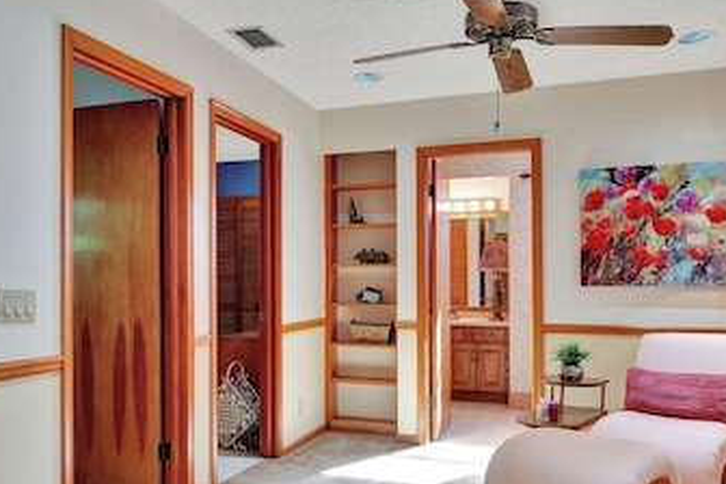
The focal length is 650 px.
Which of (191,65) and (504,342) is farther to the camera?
(504,342)

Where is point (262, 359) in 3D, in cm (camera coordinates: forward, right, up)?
(439, -70, -81)

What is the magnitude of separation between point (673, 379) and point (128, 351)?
9.89ft

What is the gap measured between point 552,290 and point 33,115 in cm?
350

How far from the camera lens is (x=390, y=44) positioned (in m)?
3.83

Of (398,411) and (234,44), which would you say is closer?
(234,44)

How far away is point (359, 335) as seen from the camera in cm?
520

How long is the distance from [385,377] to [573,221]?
1.82 m

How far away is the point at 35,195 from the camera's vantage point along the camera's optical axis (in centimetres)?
241

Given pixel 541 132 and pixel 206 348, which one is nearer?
pixel 206 348

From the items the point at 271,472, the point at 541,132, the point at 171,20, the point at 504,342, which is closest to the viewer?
the point at 171,20

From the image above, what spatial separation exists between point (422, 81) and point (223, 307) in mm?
2879

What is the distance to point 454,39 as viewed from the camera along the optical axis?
12.2ft

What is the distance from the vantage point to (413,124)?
505cm

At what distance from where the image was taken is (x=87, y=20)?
2726 millimetres

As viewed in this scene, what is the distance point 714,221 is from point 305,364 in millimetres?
2874

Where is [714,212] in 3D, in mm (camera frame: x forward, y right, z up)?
(4351, 2205, 165)

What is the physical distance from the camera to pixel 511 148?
4802mm

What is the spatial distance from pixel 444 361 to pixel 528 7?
9.87 feet

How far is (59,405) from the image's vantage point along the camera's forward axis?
2.47 metres

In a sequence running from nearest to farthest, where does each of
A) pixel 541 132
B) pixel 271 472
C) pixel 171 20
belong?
pixel 171 20 < pixel 271 472 < pixel 541 132

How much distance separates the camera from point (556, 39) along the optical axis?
9.64 feet

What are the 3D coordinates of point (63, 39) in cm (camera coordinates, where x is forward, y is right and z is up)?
(258, -119, 79)
